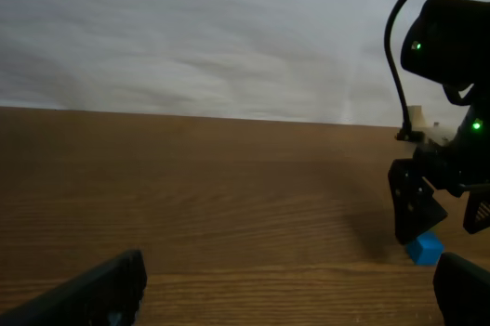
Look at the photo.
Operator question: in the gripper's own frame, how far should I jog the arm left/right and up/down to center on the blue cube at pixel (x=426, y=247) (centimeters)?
The gripper should go 14.3 cm right and 16.2 cm down.

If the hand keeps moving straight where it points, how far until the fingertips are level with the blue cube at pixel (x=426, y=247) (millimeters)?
About 193 mm, forward only.

